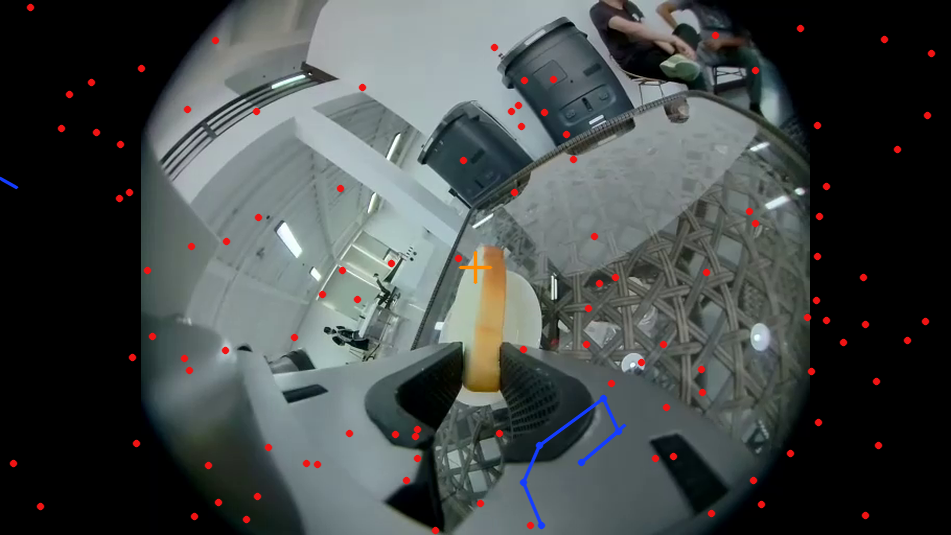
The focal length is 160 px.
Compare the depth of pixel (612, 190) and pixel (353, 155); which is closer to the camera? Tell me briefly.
Pixel (612, 190) is closest.
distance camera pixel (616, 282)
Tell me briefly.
About 10.5 centimetres.
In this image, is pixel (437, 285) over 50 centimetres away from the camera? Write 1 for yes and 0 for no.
0
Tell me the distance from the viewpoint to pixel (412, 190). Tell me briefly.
Roughly 126.5 centimetres from the viewpoint.
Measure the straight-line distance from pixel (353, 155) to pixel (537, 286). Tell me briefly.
Somewhere around 164.4 centimetres.
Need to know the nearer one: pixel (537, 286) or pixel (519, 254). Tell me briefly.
Pixel (537, 286), it seems.
